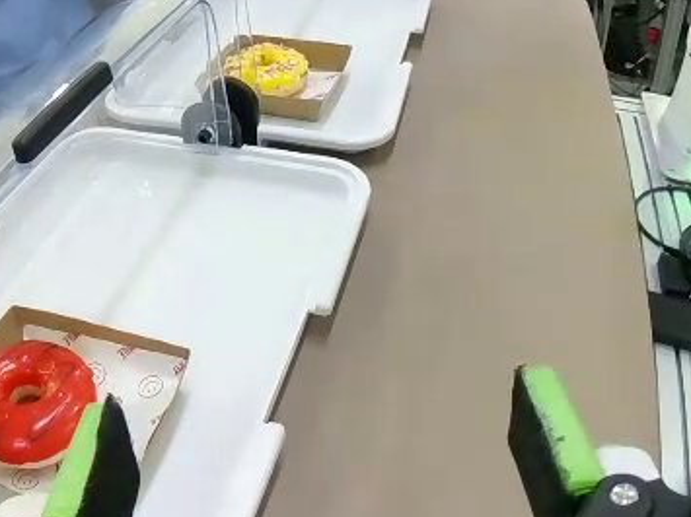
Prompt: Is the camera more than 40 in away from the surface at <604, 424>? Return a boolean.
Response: False

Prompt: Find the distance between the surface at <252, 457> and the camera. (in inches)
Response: Roughly 15.9 in.

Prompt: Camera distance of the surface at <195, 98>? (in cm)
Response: It's about 71.2 cm away.

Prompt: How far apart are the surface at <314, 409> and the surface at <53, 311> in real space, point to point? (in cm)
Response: Approximately 20.8 cm.

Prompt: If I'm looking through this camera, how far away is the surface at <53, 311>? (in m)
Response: About 0.494 m from the camera.

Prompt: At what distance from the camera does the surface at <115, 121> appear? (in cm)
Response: The camera is 68.6 cm from the surface at <115, 121>.

